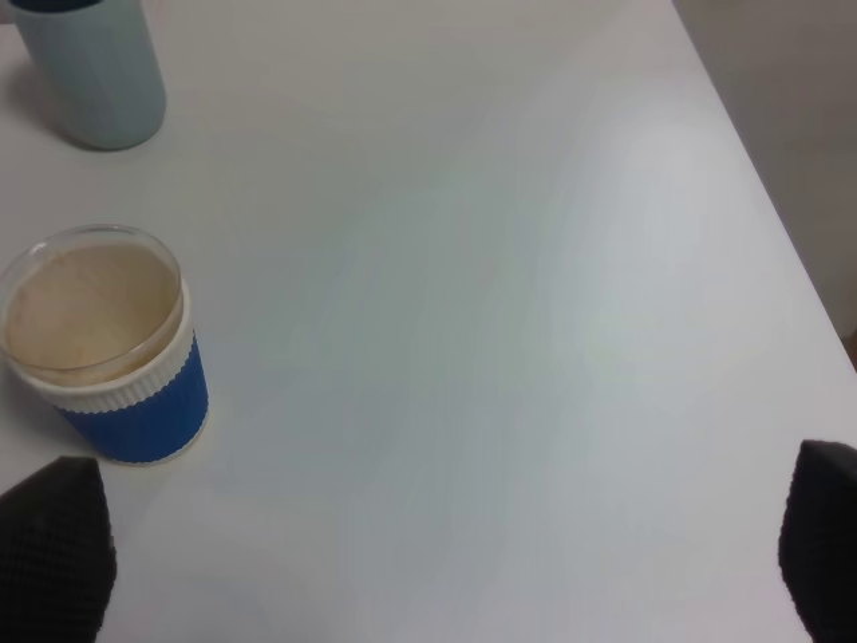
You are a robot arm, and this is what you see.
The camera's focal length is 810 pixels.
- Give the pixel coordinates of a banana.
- I can't find the banana in this picture.
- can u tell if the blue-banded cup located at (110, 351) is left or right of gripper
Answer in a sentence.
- Relative to my fingers, the blue-banded cup located at (110, 351) is on my left.
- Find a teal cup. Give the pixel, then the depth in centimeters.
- (90, 67), 45.1 centimetres
